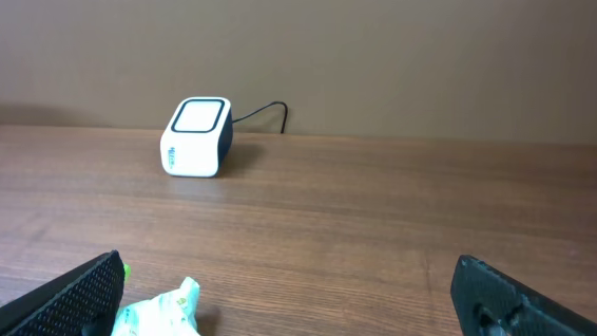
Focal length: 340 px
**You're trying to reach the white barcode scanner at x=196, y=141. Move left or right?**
left

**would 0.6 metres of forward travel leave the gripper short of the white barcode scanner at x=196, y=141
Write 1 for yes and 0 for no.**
0

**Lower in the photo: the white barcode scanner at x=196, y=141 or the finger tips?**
the finger tips

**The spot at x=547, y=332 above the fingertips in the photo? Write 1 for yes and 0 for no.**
0

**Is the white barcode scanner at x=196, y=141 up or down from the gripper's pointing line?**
down

